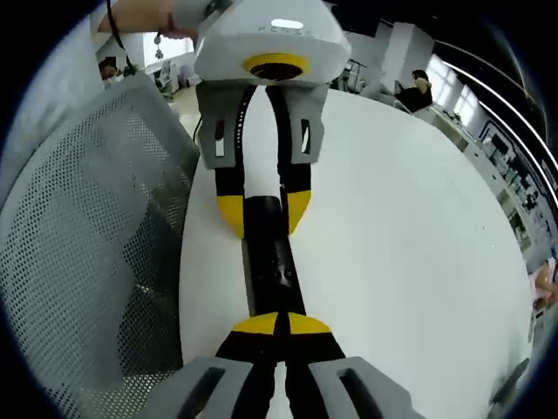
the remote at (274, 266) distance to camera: 15 centimetres.
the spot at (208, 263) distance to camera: 16 centimetres.
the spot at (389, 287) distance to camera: 16 centimetres.
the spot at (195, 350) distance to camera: 11 centimetres.
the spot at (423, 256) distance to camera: 18 centimetres.
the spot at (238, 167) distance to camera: 14 centimetres.
